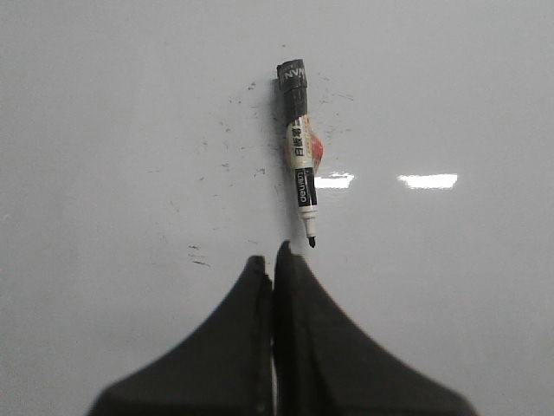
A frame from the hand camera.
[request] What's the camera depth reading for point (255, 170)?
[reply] 0.343 m
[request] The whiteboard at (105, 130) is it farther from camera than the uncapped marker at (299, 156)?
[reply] yes
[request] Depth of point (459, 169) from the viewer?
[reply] 0.337 m
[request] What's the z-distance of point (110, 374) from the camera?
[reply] 0.338 m
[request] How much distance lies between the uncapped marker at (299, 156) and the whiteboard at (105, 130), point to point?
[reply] 0.166 m
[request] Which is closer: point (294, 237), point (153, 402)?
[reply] point (153, 402)
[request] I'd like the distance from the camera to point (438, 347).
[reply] 0.329 m
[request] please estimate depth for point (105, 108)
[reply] 0.351 m
